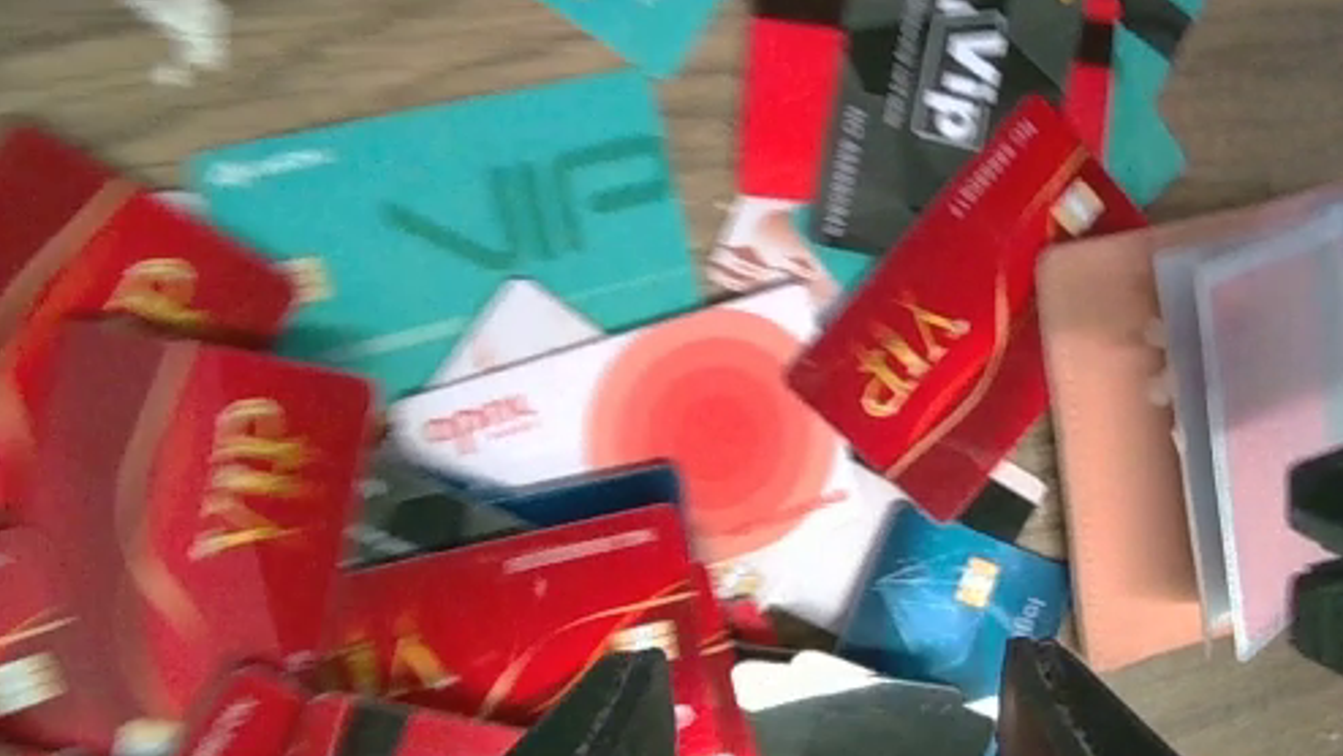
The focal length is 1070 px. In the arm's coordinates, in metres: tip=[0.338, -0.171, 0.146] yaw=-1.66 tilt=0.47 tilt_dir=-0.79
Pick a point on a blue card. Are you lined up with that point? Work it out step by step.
Blue card: at (400, 216)
Going straight down, the gripper lands at: (641, 442)
Error right in the image ≈ -0.044 m
Error up in the image ≈ 0.047 m
Image right, in the arm's axes = (cos(yaw), sin(yaw)) = (cos(-1.66), sin(-1.66)) = (-0.089, -0.996)
Image up, in the arm's axes = (-sin(yaw), cos(yaw)) = (0.996, -0.089)
Move = error right × image right + error up × image up = -0.044 × (-0.089, -0.996) + 0.047 × (0.996, -0.089) = (0.051, 0.040) m
Goal = tip + move = (0.338, -0.171) + (0.051, 0.040) = (0.389, -0.131) m
Distance to move = √(0.051² + 0.040²) = 0.065 m
Lined up (within 0.02 m)? 0.065 ≥ 0.02, so no
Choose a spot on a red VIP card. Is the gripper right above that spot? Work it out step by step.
Red VIP card: at (925, 368)
Going straight down, the gripper lands at: (641, 442)
Error right in the image ≈ 0.063 m
Error up in the image ≈ 0.013 m
Image right, in the arm's axes = (cos(yaw), sin(yaw)) = (cos(-1.66), sin(-1.66)) = (-0.089, -0.996)
Image up, in the arm's axes = (-sin(yaw), cos(yaw)) = (0.996, -0.089)
Move = error right × image right + error up × image up = 0.063 × (-0.089, -0.996) + 0.013 × (0.996, -0.089) = (0.007, -0.064) m
Goal = tip + move = (0.338, -0.171) + (0.007, -0.064) = (0.345, -0.235) m
Distance to move = √(0.007² + (-0.064)²) = 0.064 m
Lined up (within 0.02 m)? 0.064 ≥ 0.02, so no
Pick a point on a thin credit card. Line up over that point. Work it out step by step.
Thin credit card: at (963, 6)
Going straight down, the gripper lands at: (641, 442)
Error right in the image ≈ 0.071 m
Error up in the image ≈ 0.091 m
Image right, in the arm's axes = (cos(yaw), sin(yaw)) = (cos(-1.66), sin(-1.66)) = (-0.089, -0.996)
Image up, in the arm's axes = (-sin(yaw), cos(yaw)) = (0.996, -0.089)
Move = error right × image right + error up × image up = 0.071 × (-0.089, -0.996) + 0.091 × (0.996, -0.089) = (0.084, -0.079) m
Goal = tip + move = (0.338, -0.171) + (0.084, -0.079) = (0.422, -0.250) m
Distance to move = √(0.084² + (-0.079)²) = 0.115 m
Already lined up (within 0.02 m)? 0.115 ≥ 0.02, so no
